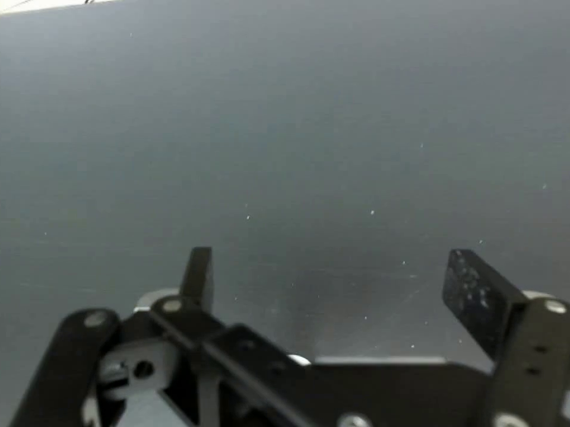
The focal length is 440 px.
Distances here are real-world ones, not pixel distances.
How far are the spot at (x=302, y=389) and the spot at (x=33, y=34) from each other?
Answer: roughly 45.9 cm
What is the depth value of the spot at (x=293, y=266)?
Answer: I'd estimate 44.7 cm.
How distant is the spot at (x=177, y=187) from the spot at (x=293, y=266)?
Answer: Straight line: 14.3 cm.
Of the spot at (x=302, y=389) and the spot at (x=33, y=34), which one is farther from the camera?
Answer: It would be the spot at (x=33, y=34).
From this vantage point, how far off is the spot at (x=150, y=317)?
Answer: Approximately 11.0 cm.
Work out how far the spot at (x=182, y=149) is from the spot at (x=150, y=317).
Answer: Roughly 33.2 cm.
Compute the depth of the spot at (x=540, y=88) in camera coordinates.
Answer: Somewhere near 37.1 cm.
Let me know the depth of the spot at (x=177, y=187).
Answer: That's 43.6 cm.
